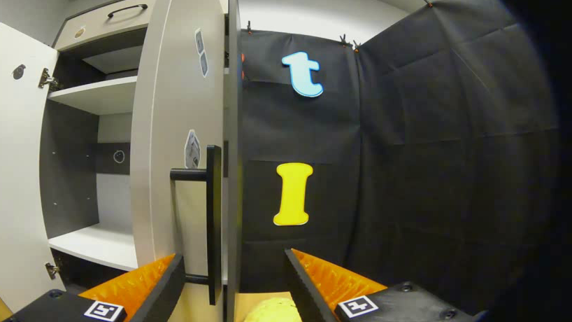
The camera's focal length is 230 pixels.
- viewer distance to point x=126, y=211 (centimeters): 55.5
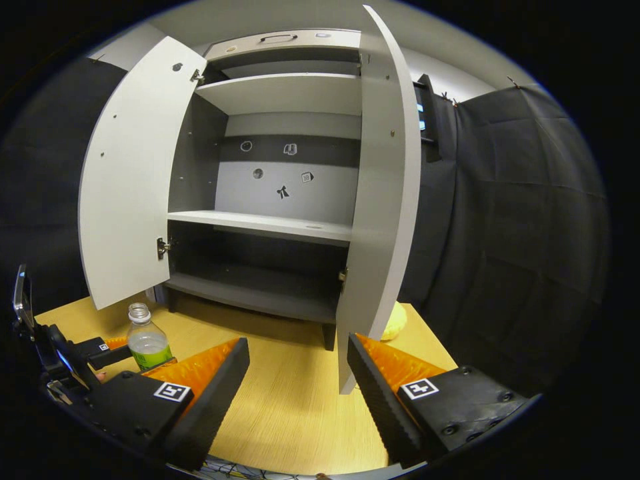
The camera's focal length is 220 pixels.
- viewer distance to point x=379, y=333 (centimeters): 19.8
